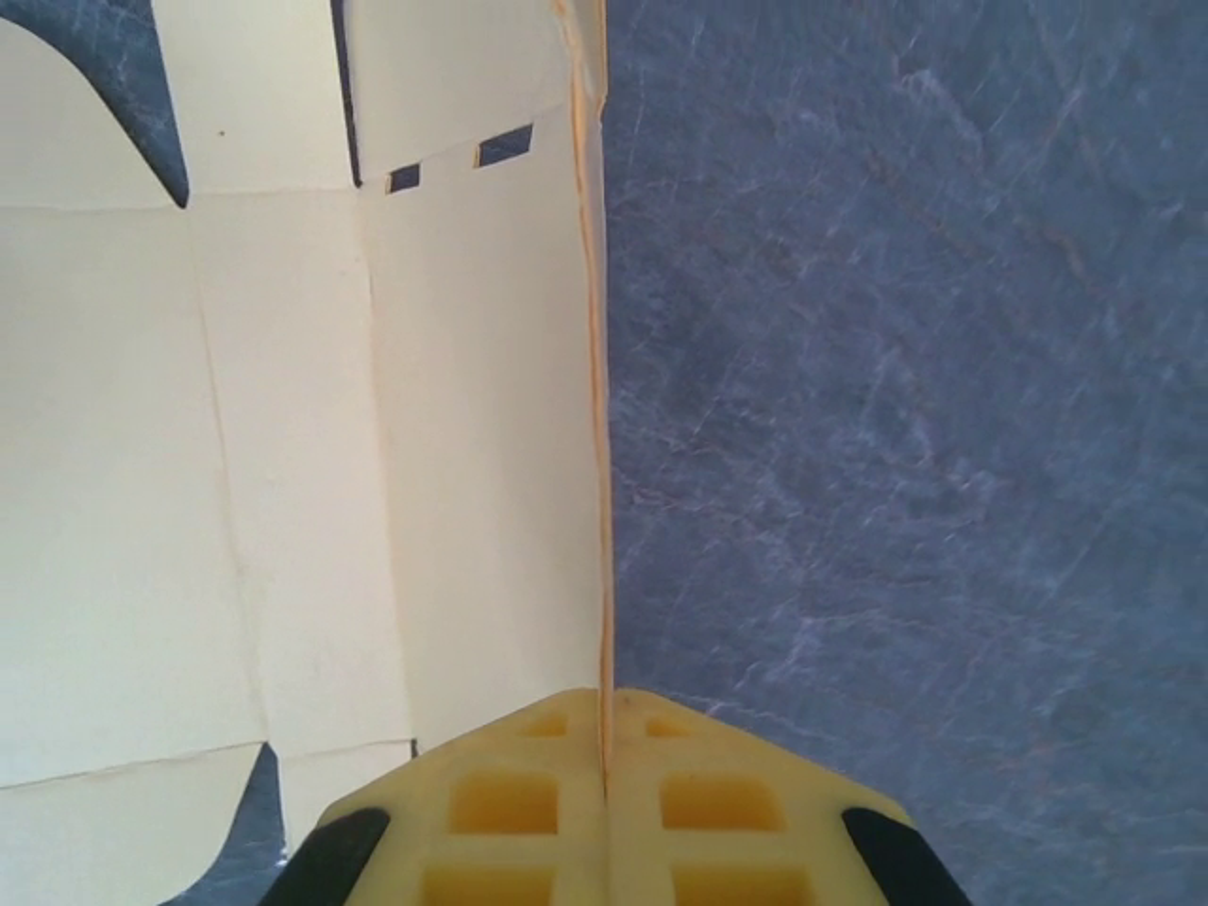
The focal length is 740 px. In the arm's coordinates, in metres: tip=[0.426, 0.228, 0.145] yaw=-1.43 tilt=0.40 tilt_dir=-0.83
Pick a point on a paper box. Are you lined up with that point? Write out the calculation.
Paper box: pixel (304, 448)
Spot straight below the gripper: (471, 481)
Gap right in the picture ≈ -0.042 m
Gap up in the picture ≈ 0.012 m
Picture right, in the arm's axes = (cos(yaw), sin(yaw)) = (cos(-1.43), sin(-1.43)) = (0.140, -0.990)
Picture up, in the arm's axes = (-sin(yaw), cos(yaw)) = (0.990, 0.140)
Move = gap right · picture right + gap up · picture up = -0.042 · (0.140, -0.990) + 0.012 · (0.990, 0.140) = (0.006, 0.043) m
Goal = tip + move = (0.426, 0.228) + (0.006, 0.043) = (0.432, 0.271) m
Length of the move = √(0.006² + 0.043²) = 0.043 m
Lined up (within 0.02 m)? 0.043 ≥ 0.02, so no
